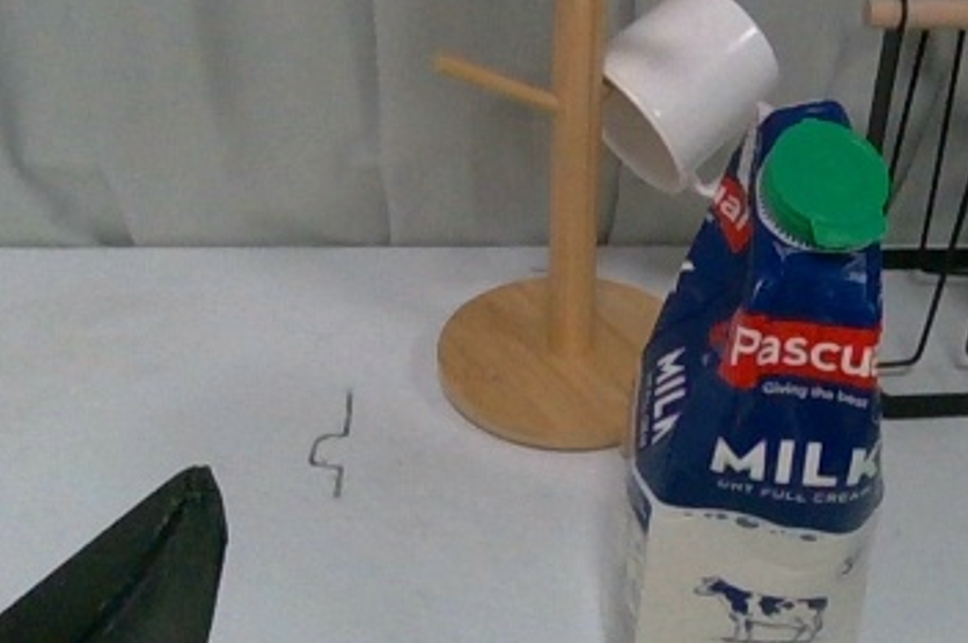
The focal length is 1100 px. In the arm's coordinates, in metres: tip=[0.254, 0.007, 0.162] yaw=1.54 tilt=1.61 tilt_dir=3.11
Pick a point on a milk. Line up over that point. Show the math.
Milk: pixel (760, 454)
Spot straight below the gripper: below the image
Error right in the image: about 0.048 m
Error up in the image: about 0.145 m
Image right, in the arm's axes = (cos(yaw), sin(yaw)) = (cos(1.54), sin(1.54)) = (0.031, 1.000)
Image up, in the arm's axes = (-sin(yaw), cos(yaw)) = (-1.000, 0.031)
Move = error right * image right + error up * image up = 0.048 * (0.031, 1.000) + 0.145 * (-1.000, 0.031) = (-0.144, 0.052) m
New position = tip + move = (0.254, 0.007) + (-0.144, 0.052) = (0.110, 0.059) m
Length of the move = sqrt((-0.144)^2 + 0.052^2) = 0.153 m
Lined up before moving (within 0.02 m)? 0.153 >= 0.02, so no
